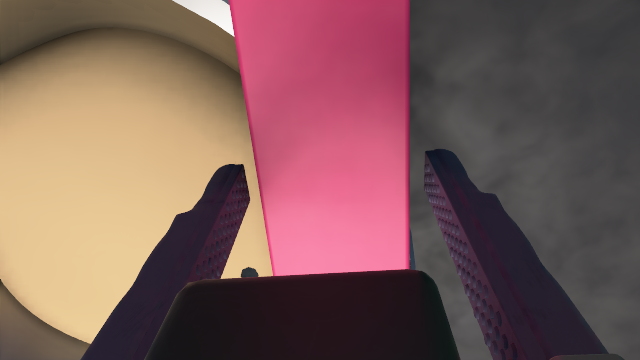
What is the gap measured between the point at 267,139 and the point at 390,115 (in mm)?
43

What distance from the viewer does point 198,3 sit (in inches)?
5.94

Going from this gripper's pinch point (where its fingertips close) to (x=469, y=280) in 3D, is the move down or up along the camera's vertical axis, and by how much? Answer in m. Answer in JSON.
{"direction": "down", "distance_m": 0.028}

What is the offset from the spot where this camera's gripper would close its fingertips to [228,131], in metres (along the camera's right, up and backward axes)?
(-0.052, 0.023, -0.044)

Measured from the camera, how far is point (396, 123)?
141 mm

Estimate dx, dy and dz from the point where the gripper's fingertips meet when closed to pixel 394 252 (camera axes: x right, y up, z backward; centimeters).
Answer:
(2.3, -2.9, 0.7)

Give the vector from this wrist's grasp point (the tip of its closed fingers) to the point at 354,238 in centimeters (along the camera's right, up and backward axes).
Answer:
(0.7, -2.4, 0.8)

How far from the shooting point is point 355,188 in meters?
0.151

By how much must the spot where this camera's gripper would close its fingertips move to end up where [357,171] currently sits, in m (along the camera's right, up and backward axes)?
(0.007, 0.001, 0.020)

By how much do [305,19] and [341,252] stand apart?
0.085 metres

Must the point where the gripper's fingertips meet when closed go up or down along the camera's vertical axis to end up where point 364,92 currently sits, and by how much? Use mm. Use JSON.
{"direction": "up", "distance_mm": 27}

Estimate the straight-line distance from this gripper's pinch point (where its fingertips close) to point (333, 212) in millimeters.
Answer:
19

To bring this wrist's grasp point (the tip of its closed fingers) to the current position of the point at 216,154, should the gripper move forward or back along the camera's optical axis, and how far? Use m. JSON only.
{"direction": "forward", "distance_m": 0.044}

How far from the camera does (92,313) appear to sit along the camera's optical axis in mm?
263

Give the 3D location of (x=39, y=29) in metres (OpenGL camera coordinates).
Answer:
(-0.138, 0.074, -0.208)

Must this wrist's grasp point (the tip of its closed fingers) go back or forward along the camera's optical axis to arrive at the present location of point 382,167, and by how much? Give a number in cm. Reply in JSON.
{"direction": "back", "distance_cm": 2.1}

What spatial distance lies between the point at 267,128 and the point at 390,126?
0.042m

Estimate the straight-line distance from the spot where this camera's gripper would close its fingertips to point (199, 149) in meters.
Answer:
0.080

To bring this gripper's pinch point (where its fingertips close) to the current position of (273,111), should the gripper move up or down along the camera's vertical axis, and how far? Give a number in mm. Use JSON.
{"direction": "up", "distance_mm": 21}

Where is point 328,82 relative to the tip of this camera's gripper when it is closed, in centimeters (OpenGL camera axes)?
(-0.3, 3.0, 3.2)
